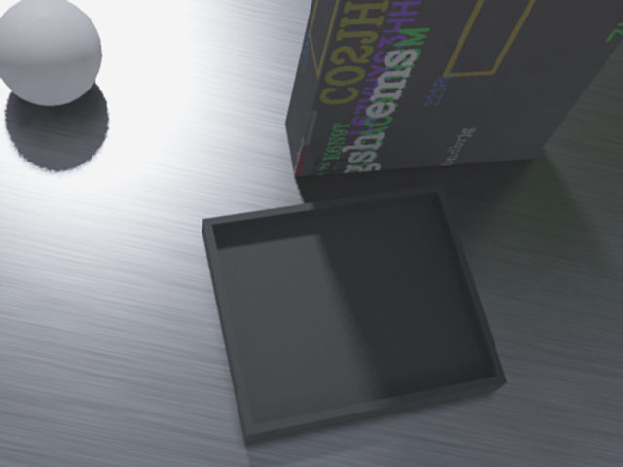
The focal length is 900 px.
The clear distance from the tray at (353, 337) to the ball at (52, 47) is 6.6 centimetres.
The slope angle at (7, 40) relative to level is 43°.
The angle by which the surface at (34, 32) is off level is 20°.
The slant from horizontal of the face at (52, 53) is 38°.
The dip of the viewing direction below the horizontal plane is 63°.
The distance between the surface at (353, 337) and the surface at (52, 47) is 14.7 centimetres.
